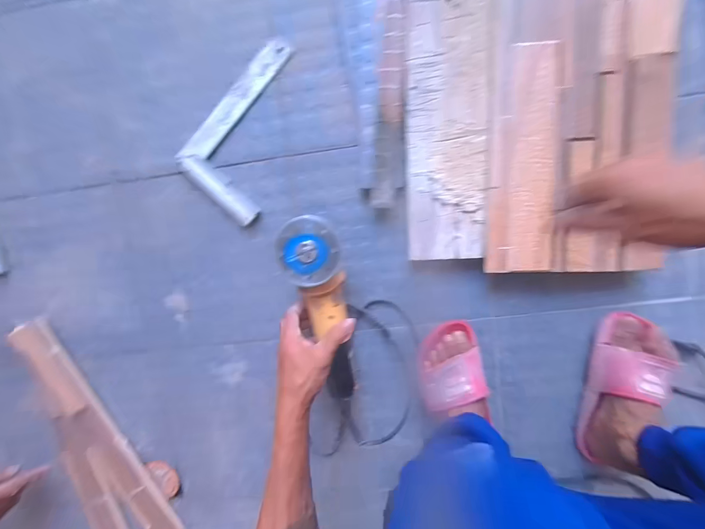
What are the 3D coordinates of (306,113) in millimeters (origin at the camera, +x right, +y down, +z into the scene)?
(-72, -238, 483)

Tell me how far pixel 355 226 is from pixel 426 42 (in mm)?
283

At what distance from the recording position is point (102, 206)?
1.783 ft

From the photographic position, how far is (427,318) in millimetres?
528

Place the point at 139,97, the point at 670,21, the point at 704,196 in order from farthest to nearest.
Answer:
1. the point at 139,97
2. the point at 670,21
3. the point at 704,196

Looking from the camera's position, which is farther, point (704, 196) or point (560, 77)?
point (560, 77)

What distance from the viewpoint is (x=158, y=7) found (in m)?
0.465

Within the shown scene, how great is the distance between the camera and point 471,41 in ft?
1.407

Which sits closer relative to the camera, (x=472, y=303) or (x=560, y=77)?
(x=560, y=77)

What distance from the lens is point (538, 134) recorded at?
0.417m

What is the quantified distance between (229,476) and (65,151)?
2.129 ft

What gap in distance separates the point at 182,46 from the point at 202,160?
0.177 meters

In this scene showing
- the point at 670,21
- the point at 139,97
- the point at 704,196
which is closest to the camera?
the point at 704,196

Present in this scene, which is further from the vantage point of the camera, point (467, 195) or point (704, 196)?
point (467, 195)

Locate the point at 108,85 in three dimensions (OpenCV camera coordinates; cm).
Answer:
(-39.4, -29.0, 49.7)

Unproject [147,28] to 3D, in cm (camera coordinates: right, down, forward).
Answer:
(-31.3, -36.1, 46.8)

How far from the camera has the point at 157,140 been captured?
0.517m

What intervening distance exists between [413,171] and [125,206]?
49.9cm

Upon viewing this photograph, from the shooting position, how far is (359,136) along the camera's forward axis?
0.467 metres

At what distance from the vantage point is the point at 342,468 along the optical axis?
57.0 centimetres

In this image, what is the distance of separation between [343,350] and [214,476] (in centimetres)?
39.2

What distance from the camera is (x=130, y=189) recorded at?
53.9 cm

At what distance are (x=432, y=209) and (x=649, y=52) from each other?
1.139 feet
